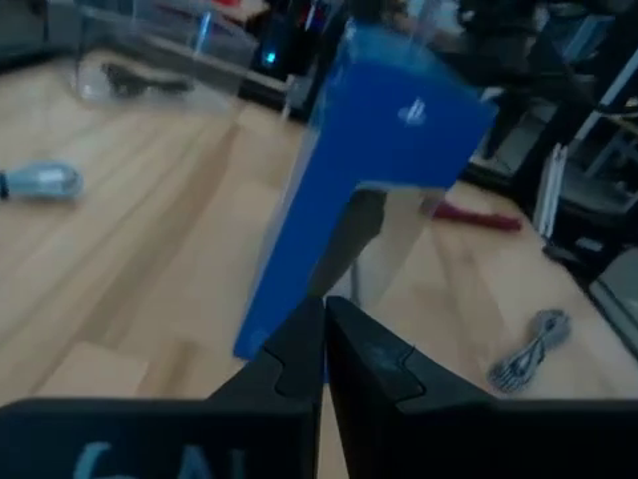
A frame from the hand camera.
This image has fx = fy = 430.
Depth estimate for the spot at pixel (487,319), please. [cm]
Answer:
41.3 centimetres
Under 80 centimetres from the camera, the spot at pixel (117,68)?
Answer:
yep
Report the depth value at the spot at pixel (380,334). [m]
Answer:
0.082 metres
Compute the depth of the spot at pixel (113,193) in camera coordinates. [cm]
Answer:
35.5 centimetres
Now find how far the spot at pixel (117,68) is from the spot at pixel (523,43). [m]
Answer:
0.437 metres
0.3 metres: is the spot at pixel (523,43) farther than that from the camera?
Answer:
yep
